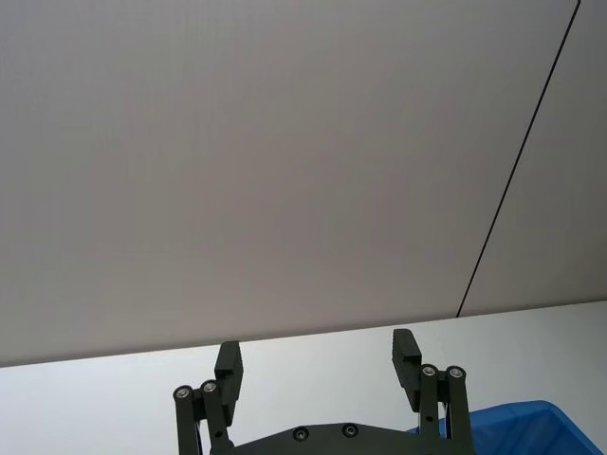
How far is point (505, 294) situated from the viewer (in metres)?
0.606

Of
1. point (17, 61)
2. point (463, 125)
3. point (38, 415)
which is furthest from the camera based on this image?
point (463, 125)

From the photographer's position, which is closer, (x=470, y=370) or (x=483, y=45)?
(x=483, y=45)

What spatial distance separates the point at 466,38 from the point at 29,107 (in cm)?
42.0

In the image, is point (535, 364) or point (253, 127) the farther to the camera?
point (535, 364)

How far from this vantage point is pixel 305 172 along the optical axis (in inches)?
16.03

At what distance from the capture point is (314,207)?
429 mm

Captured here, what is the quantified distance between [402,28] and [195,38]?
0.200 meters

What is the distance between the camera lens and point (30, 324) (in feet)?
1.279

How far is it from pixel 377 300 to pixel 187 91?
1.193 ft

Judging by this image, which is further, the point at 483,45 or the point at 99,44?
the point at 483,45

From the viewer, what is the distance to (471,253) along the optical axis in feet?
1.770

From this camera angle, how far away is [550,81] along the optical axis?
0.448 meters

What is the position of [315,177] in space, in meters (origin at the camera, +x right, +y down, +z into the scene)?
(0.011, -0.050, 0.413)

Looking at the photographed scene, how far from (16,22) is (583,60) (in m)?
0.581

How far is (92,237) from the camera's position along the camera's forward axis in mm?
370

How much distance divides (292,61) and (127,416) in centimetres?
37.9

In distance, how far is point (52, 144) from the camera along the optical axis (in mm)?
323

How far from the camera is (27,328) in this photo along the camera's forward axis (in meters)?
0.390

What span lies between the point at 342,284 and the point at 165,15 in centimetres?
35.7

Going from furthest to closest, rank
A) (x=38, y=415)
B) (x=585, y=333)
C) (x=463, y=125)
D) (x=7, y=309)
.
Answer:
(x=585, y=333)
(x=463, y=125)
(x=7, y=309)
(x=38, y=415)

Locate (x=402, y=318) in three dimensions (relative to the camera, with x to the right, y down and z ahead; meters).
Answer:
(0.146, 0.144, 0.559)

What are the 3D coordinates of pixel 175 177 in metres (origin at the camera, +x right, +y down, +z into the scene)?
(-0.127, -0.045, 0.368)
